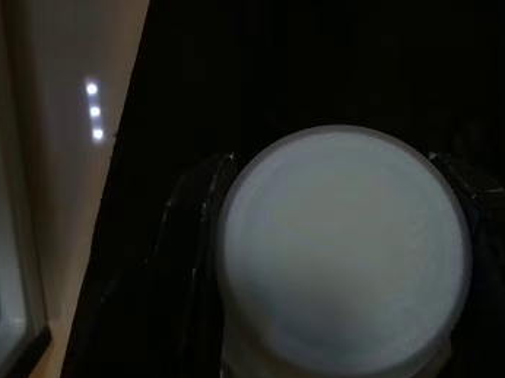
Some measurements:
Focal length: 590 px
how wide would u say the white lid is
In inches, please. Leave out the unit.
1.3

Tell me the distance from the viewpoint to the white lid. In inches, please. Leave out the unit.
3.1

